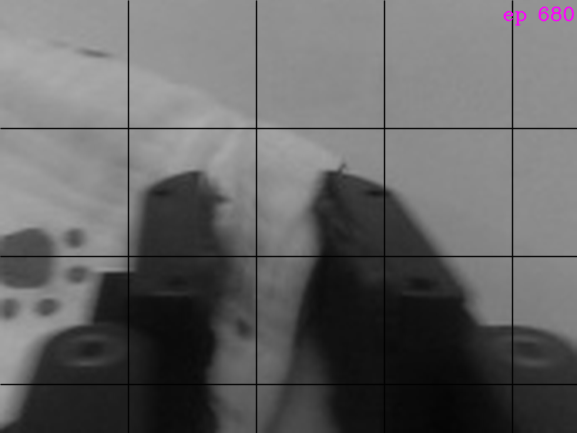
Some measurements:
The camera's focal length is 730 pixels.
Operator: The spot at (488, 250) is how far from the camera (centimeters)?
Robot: 12.0 cm
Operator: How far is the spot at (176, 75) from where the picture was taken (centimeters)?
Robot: 13.6 cm
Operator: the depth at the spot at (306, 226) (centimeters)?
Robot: 9.3 cm
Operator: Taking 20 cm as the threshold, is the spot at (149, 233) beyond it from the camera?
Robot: no
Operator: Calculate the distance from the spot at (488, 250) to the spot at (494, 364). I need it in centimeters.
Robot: 5.2 cm
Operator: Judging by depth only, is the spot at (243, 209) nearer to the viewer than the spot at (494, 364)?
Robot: no
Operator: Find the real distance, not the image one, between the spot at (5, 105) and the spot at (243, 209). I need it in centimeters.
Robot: 4.0 cm
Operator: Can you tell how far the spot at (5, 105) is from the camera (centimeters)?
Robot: 10.3 cm
